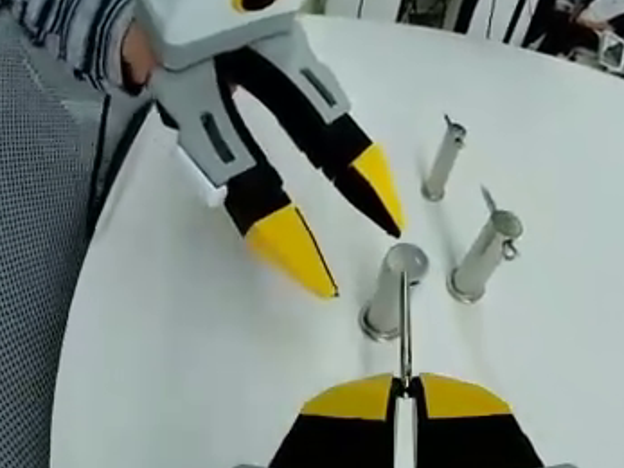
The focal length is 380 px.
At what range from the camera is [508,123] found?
1.175 ft

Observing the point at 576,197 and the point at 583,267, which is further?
the point at 576,197

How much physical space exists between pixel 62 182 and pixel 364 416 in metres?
0.270

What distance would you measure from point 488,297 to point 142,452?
0.222 meters

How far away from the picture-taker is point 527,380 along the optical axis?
185 mm

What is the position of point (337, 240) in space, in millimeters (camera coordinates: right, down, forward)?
(16, 4, 247)

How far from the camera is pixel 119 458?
0.151 metres

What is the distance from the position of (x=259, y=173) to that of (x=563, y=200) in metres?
0.275

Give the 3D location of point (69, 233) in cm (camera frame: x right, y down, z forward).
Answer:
(-18.4, 0.3, 24.3)

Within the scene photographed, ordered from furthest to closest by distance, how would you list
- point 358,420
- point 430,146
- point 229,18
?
1. point 430,146
2. point 229,18
3. point 358,420

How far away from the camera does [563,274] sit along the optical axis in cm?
23.5

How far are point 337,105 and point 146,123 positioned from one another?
0.678 ft

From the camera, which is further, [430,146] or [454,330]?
[430,146]

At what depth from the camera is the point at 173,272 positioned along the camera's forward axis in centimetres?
22.2

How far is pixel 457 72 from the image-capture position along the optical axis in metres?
0.422

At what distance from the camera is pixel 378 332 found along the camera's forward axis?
0.662ft

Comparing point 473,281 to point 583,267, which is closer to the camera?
point 473,281

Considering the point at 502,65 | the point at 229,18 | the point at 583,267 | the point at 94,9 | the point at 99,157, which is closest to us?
the point at 229,18

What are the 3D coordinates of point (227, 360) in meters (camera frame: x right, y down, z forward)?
(-0.047, 0.067, 0.192)

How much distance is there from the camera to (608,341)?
0.650 feet

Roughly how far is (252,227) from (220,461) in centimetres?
11.4

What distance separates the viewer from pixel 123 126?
12.02 inches

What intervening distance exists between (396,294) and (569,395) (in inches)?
5.20
